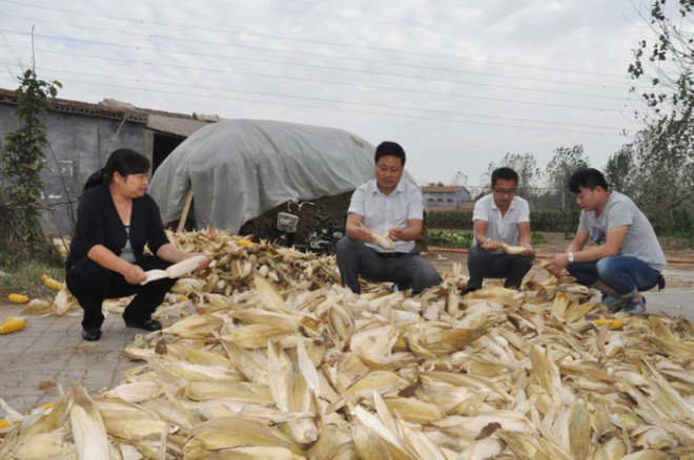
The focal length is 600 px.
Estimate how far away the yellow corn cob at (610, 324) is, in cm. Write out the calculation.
Edges: (594, 323), (623, 323)
Actual span ≈ 19.5 cm
Apparent span = 623 - 594 = 29 px
Distance = focal length × actual span / apparent span = 600 × 19.5 / 29 = 403.4 cm
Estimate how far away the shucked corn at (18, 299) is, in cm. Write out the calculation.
Edges: (7, 298), (29, 299)
Actual span ≈ 20.0 cm
Apparent span = √((29 - 7)² + (299 - 298)²) = 22 px
Distance = focal length × actual span / apparent span = 600 × 20.0 / 22 = 545.5 cm
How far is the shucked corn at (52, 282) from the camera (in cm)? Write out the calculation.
Edges: (41, 277), (62, 288)
Actual span ≈ 22.3 cm
Apparent span = √((62 - 41)² + (288 - 277)²) = 24 px
Distance = focal length × actual span / apparent span = 600 × 22.3 / 24 = 557.5 cm
